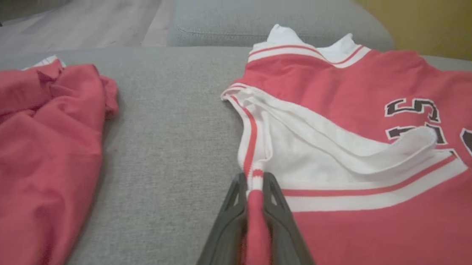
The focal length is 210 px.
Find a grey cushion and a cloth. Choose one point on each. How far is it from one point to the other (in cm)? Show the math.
Grey cushion: pixel (213, 22), depth ~ 42.1 cm
Cloth: pixel (384, 136), depth ~ 16.9 cm
Difference across the image ~ 32.9 cm
Depth difference = 42.1 - 16.9 = 25.2 cm
Distance = sqrt(difference across the image**2 + depth difference**2) = sqrt(32.9**2 + 25.2**2) = 41.4 cm
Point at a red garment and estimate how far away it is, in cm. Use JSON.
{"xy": [50, 102], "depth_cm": 14.5}
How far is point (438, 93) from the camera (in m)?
0.212
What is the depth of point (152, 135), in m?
0.163
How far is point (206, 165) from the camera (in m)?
0.149
